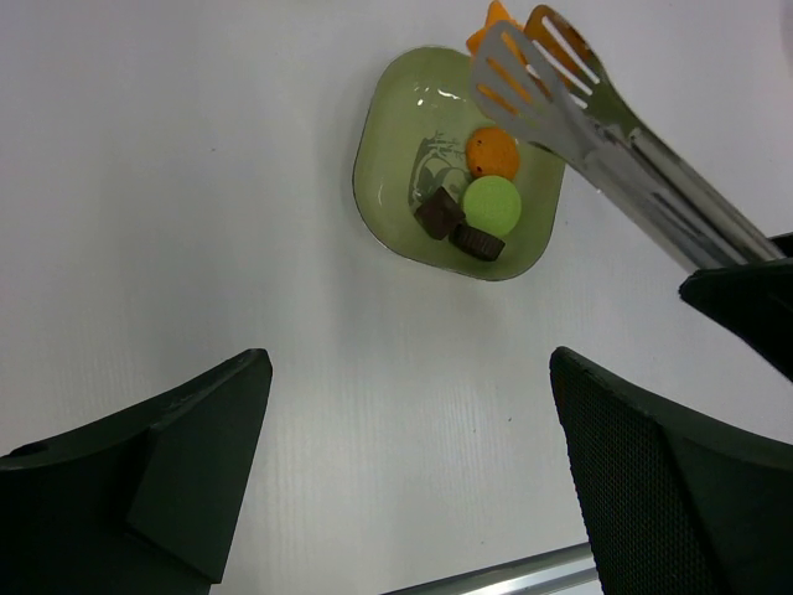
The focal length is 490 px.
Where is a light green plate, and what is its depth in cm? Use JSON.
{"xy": [423, 118], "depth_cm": 33.2}
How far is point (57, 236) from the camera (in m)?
0.269
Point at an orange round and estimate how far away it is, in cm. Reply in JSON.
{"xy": [491, 151], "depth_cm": 34.1}
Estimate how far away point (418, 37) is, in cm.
34.0
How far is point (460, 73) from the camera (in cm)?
32.2
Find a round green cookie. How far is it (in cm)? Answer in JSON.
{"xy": [491, 198], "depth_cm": 33.5}
